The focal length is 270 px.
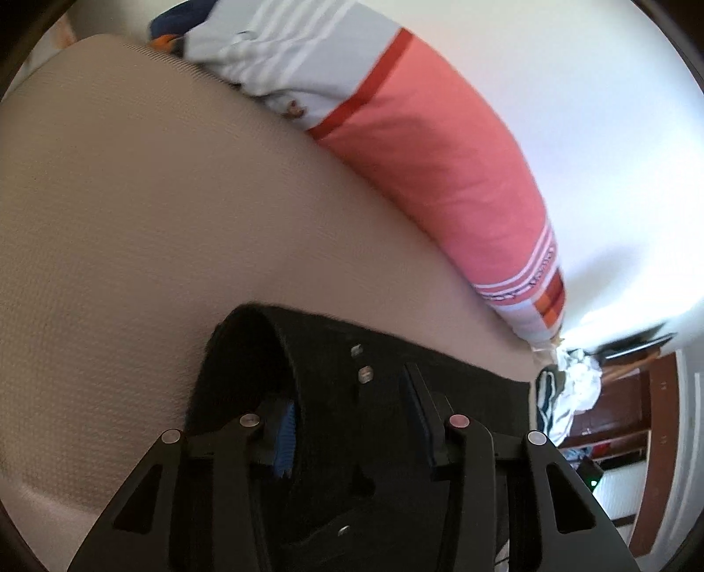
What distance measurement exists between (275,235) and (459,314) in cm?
23.1

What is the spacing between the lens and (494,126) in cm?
18.3

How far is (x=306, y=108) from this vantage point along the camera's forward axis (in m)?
0.170

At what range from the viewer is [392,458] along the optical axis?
14.1 cm

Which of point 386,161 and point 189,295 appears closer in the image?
point 189,295

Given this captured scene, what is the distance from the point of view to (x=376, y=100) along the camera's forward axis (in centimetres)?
16.0

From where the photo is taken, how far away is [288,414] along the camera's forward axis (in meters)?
0.087

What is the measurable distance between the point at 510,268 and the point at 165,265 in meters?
0.337

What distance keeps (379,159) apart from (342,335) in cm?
15.1

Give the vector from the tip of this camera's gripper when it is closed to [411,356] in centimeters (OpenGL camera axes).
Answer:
(4.1, -0.6, -5.4)

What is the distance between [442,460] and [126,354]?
0.397 ft

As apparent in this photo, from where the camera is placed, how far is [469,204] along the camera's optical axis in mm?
233

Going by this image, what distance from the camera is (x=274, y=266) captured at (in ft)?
0.466

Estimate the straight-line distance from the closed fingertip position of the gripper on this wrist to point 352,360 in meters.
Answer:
0.018

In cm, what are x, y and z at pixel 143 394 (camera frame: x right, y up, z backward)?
(-8.6, -3.9, -8.1)

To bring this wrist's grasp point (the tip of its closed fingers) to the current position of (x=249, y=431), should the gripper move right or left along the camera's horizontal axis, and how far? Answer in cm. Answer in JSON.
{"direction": "left", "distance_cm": 3.2}

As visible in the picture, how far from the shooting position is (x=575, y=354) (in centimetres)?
93.4

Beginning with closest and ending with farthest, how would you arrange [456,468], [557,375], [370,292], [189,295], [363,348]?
[456,468]
[189,295]
[363,348]
[370,292]
[557,375]

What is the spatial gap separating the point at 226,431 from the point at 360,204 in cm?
18.6

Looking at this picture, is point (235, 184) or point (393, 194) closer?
point (235, 184)

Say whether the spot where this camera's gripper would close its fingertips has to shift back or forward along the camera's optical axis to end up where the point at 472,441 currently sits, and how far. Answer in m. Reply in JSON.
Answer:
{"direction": "back", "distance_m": 0.064}

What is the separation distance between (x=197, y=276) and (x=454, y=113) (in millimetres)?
215

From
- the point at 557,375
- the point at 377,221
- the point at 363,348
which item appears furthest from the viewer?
the point at 557,375

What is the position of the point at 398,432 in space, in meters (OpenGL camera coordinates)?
(0.028, -0.083, -0.152)

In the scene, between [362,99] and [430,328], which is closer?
[362,99]

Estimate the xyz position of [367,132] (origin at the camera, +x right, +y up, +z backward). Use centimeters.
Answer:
(1.1, 13.0, -18.5)

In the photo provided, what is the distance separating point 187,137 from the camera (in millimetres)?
114
